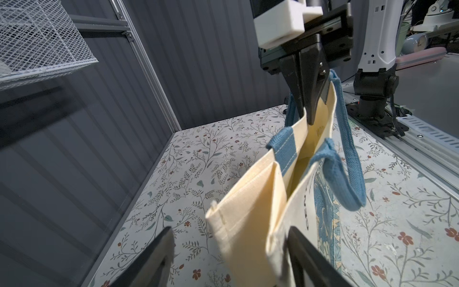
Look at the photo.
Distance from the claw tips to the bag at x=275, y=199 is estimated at 3.4 cm.
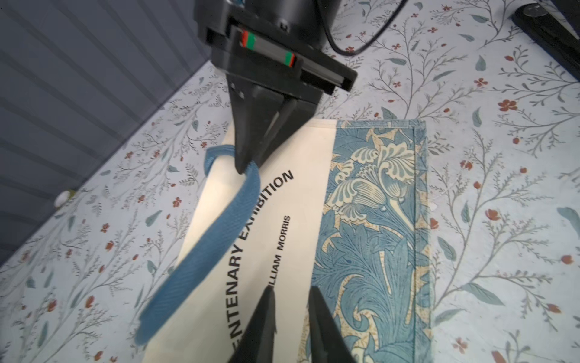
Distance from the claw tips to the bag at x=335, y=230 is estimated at 15.6 cm.
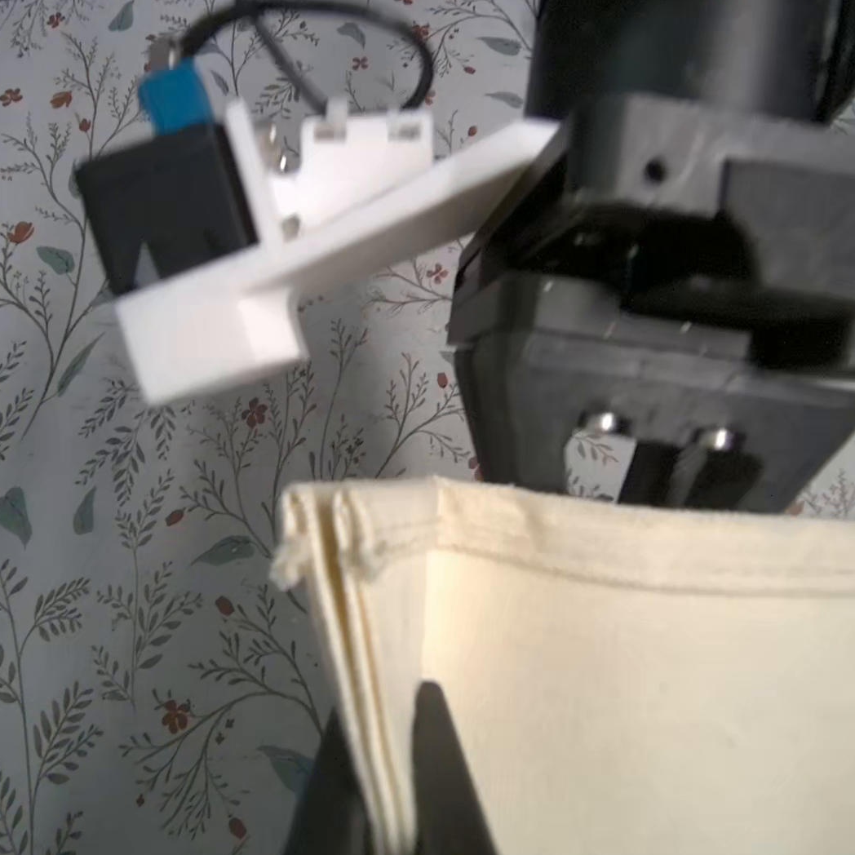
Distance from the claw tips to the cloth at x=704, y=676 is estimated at 6.6 cm.
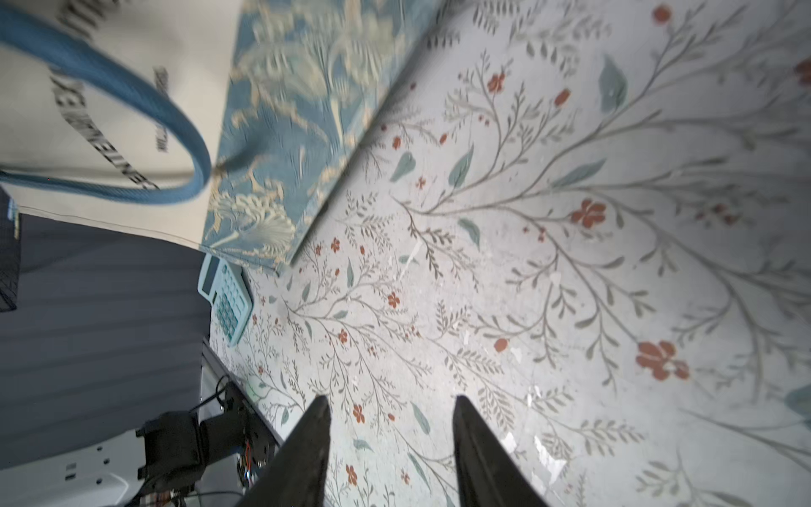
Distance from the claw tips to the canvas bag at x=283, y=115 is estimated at 21.9 cm.
